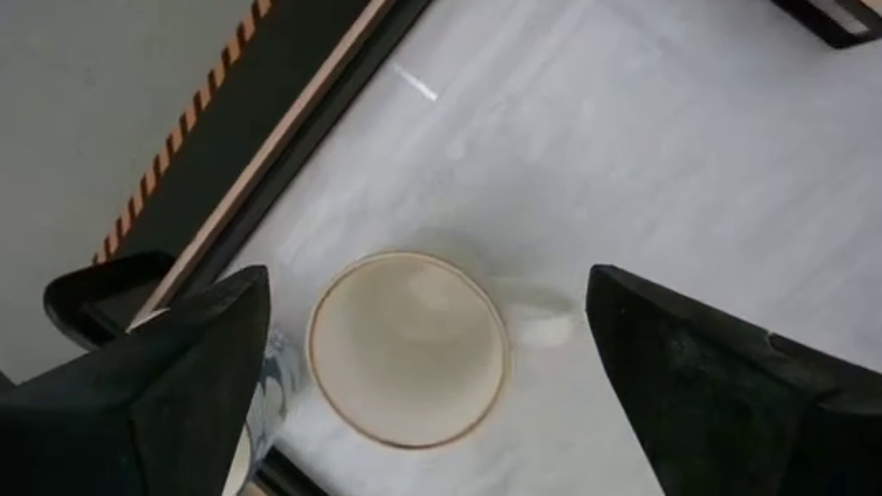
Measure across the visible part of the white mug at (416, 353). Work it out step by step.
Actual span ≈ 9.2 cm
Endpoints: (315, 308), (500, 391)
Span in the image = √((500 - 315)² + (391 - 308)²) = 203 px
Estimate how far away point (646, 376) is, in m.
0.089
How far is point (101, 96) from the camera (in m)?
1.328
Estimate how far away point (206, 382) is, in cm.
7.7
